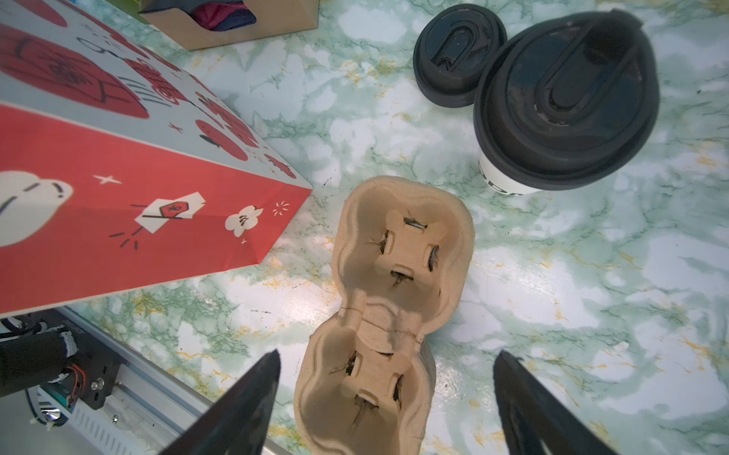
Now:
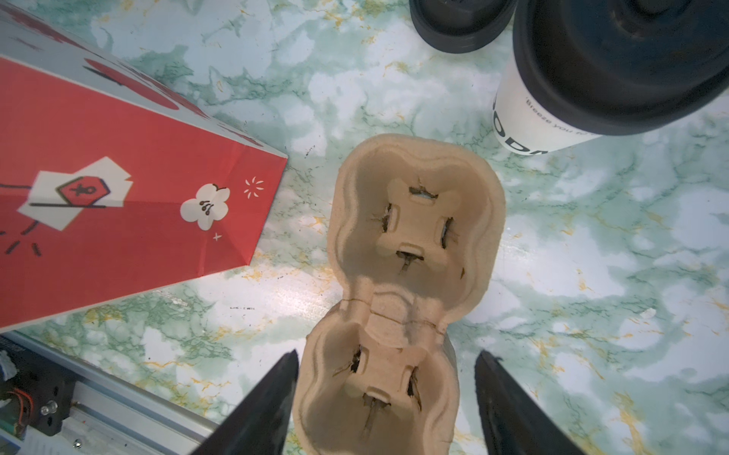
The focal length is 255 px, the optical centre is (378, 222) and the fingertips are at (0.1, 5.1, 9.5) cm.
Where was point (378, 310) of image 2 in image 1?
[368, 318]
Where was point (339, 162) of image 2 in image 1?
[348, 193]
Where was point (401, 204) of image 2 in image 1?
[396, 231]
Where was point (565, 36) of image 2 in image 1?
[503, 120]
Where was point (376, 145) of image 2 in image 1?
[374, 184]
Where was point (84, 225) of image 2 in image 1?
[166, 229]
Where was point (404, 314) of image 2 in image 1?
[389, 323]
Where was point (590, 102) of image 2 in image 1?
[527, 165]
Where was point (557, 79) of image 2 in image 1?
[502, 147]
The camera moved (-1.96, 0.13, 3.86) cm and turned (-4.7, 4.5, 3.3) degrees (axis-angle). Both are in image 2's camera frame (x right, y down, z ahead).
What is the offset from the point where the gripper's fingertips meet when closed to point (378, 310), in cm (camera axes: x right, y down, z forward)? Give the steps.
In image 1: (368, 318)
Lens distortion: small
With the camera's turn undone = (368, 318) rotated by (4.7, -4.5, -3.3) degrees = (353, 296)
Disparity in x = 353 − 378 = -25 px
Pixels from centre = 353 − 378 = -25 px
Depth = (focal length × move right − pixels from centre × move ahead) / disparity = (255 × (-1.96) − (-25) × 3.86) / (-25) = (-499.8 − (-96.5)) / (-25) = -403.3 / (-25) = 16.1 cm
Right of the camera ≈ 0.0 cm
Down from the camera ≈ 5.2 cm
From the fingertips = (right, down, depth) − fingertips = (0.0, 5.2, 16.1) − (0.1, 5.1, 9.5) = (-0.1, 0.1, 6.6) cm
Between the fingers? no
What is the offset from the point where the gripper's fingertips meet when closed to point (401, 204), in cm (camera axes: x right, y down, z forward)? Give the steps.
In image 1: (396, 231)
Lens distortion: small
With the camera's turn undone = (396, 231) rotated by (4.7, -4.5, -3.3) degrees = (376, 210)
Disparity in x = 376 − 401 = -25 px
Pixels from centre = 376 − 378 = -2 px
Depth = (focal length × move right − pixels from centre × move ahead) / disparity = (255 × (-1.96) − (-2) × 3.86) / (-25) = (-499.8 − (-7.72)) / (-25) = -492.08 / (-25) = 19.7 cm
Right of the camera = (x − centre x) × depth / focal length = (401 − 378) × 19.7 / 255 = 1.8 cm
Down from the camera = (y − centre y) × depth / focal length = (204 − 222) × 19.7 / 255 = -1.4 cm
From the fingertips = (right, down, depth) − fingertips = (1.8, -1.4, 19.7) − (0.1, 5.1, 9.5) = (1.7, -6.5, 10.2) cm
Between the fingers? no
